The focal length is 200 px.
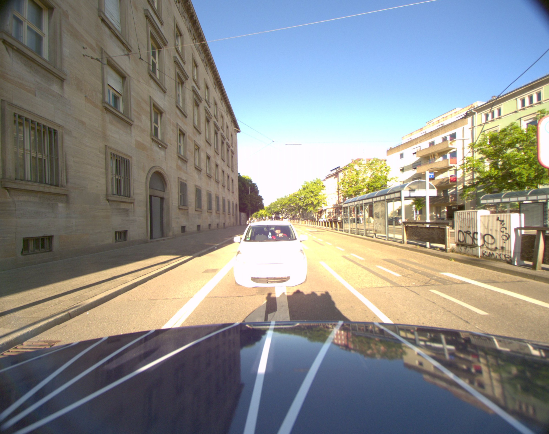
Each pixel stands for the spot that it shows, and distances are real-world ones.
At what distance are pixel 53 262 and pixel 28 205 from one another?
1978 mm

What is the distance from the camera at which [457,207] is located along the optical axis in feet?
115

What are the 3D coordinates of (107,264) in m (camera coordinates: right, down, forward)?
(-5.92, 1.69, 7.01)

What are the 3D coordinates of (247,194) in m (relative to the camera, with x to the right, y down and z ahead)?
(-8.02, -6.41, 58.69)

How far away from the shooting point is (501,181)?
69.4ft

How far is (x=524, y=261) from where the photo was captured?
502 centimetres

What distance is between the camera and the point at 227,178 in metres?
32.0

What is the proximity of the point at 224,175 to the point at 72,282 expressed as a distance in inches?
1044

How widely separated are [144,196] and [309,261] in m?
10.0

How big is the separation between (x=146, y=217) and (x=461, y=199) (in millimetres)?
33292

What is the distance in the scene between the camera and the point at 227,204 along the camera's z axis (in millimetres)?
31541

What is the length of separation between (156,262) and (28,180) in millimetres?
4541

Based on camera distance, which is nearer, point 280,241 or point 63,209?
point 280,241

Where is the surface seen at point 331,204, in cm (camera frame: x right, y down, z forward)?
(1892, -410, 6683)

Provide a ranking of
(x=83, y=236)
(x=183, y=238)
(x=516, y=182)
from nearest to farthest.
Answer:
(x=83, y=236) < (x=183, y=238) < (x=516, y=182)

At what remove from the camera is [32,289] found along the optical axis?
180 inches

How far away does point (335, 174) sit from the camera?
64622 mm

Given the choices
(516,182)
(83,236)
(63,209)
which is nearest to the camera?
(63,209)

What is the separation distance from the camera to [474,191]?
28325mm

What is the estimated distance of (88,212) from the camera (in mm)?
7988

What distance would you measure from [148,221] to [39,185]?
18.3 ft

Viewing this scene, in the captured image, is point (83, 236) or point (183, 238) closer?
point (83, 236)

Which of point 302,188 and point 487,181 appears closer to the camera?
point 487,181
